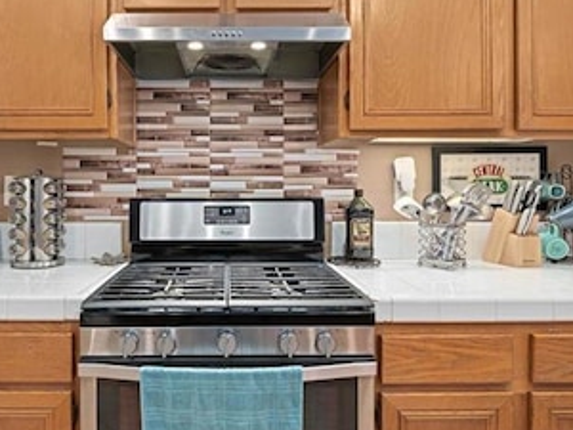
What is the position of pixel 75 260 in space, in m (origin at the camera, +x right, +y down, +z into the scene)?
(-0.78, 0.17, 2.19)

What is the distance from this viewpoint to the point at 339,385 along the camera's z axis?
1.58 metres

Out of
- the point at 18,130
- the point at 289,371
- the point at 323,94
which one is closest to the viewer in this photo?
the point at 289,371

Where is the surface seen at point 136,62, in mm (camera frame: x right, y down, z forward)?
(-552, -559, 2178)

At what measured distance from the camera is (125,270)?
199 cm

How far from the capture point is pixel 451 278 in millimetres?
1968

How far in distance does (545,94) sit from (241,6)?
3.27 ft

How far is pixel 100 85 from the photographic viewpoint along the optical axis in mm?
1877

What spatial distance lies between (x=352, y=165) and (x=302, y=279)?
0.65 meters

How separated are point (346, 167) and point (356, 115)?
40 cm

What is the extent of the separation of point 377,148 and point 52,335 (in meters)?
1.36

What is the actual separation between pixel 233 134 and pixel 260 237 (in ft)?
1.34

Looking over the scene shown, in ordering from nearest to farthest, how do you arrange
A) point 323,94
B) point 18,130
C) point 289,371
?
point 289,371 < point 18,130 < point 323,94

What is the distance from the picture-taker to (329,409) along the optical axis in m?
1.58

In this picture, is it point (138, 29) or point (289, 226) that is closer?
point (138, 29)

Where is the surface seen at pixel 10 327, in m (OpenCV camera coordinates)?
(-0.71, 0.29, 1.52)

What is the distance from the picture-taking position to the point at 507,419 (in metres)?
1.65

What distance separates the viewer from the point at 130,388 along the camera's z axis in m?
1.52

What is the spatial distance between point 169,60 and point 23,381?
1221 millimetres

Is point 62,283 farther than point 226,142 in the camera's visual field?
No

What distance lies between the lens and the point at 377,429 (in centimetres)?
162

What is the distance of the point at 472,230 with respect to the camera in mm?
2343

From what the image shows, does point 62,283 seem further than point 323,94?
No
